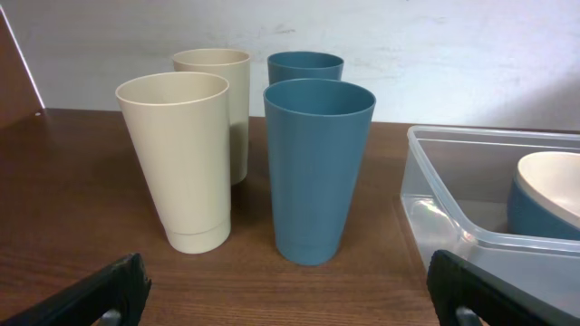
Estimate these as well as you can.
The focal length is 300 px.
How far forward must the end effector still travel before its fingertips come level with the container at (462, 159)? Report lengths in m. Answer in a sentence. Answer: The gripper's remaining advance to be level with the container at (462, 159) is 0.259 meters.
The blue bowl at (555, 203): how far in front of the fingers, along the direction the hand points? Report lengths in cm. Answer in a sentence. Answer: The fingertips would come level with the blue bowl at (555, 203) after a forward move of 15.1 centimeters.
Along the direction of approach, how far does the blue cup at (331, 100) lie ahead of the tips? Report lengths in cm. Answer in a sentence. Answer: Looking down the gripper's axis, the fingertips are behind the blue cup at (331, 100) by 20.4 centimeters.
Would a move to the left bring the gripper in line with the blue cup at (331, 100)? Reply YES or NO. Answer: NO
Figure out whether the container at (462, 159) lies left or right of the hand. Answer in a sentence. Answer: To reach the container at (462, 159), the hand has to go right.
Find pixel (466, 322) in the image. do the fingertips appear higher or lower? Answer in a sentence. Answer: In the image, the fingertips appear higher than pixel (466, 322).
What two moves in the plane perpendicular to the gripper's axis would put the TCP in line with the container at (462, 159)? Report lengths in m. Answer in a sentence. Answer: To line the gripper up with the container at (462, 159) in its own frame, it should move 0.214 meters right and 0.084 meters down.
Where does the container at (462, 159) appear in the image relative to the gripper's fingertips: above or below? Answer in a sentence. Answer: The container at (462, 159) appears above the gripper's fingertips in the image.
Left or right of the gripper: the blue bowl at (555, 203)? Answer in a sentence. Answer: For alignment with the blue bowl at (555, 203), the direction of travel is right.
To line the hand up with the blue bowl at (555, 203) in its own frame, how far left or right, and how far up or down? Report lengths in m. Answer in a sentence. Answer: The in-plane displacement from the gripper axis to the blue bowl at (555, 203) amounts to 0.240 meters right and 0.076 meters down.
